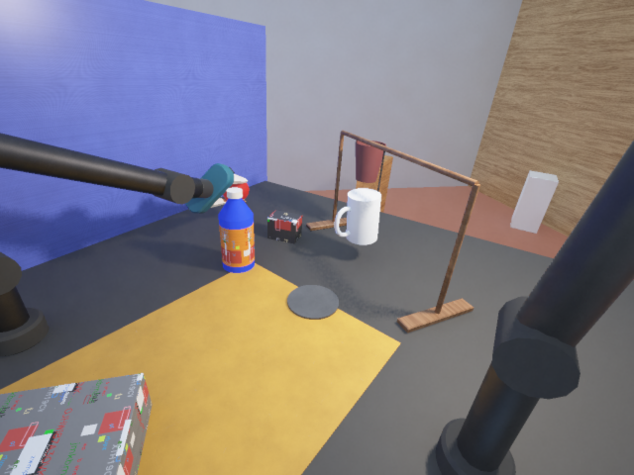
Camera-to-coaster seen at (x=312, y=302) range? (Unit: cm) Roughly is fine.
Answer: 61 cm
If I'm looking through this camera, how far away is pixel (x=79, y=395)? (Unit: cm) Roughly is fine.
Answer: 36 cm
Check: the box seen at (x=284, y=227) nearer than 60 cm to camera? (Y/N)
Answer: N
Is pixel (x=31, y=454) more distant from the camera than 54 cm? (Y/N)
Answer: N
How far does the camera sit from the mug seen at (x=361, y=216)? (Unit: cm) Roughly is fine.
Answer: 68 cm
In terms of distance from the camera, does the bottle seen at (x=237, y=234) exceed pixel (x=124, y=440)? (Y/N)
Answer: Y
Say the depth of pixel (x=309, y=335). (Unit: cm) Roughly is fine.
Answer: 54 cm
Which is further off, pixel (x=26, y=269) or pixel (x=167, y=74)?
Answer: pixel (x=167, y=74)
